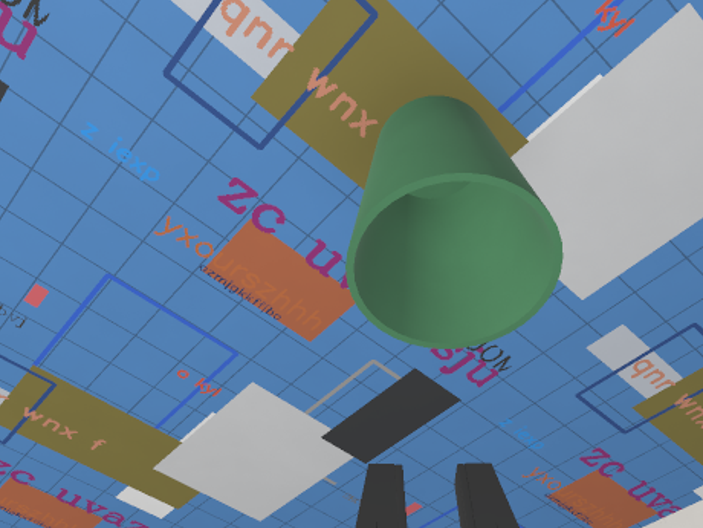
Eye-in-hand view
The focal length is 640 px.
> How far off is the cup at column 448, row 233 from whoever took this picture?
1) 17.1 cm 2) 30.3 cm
2)
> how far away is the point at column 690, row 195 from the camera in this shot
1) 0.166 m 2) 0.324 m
2)
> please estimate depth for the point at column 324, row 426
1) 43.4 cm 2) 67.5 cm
1)
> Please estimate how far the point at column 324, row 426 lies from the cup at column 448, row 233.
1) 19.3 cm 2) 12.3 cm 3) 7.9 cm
1)
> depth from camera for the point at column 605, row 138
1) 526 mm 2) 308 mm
2)
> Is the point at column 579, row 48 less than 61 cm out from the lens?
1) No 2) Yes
2)
